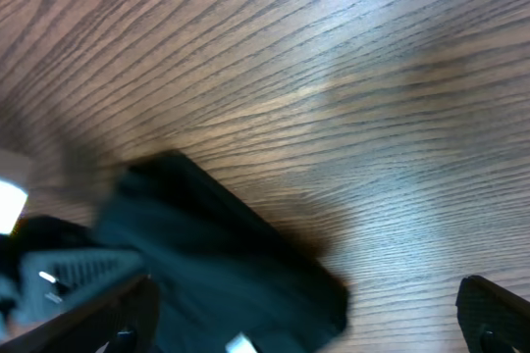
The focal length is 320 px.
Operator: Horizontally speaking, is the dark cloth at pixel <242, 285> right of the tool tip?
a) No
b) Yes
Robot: a) No
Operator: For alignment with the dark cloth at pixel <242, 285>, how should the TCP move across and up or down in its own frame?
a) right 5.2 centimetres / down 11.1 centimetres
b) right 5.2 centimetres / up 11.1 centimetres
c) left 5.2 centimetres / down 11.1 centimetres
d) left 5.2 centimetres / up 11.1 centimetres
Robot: c) left 5.2 centimetres / down 11.1 centimetres
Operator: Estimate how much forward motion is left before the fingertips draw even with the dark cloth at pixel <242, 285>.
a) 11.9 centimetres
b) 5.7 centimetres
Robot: a) 11.9 centimetres
